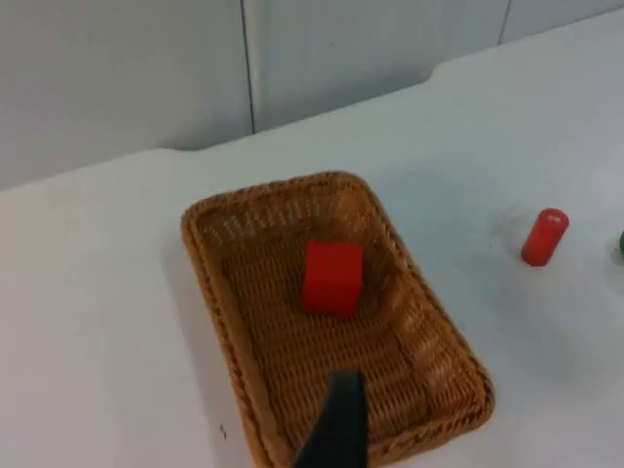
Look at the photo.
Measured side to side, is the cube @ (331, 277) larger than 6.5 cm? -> no
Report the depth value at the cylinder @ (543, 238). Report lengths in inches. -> That's 23.0 in.
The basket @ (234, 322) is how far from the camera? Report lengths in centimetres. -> 51.6 cm.
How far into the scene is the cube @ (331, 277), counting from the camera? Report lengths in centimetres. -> Its depth is about 51.3 cm.
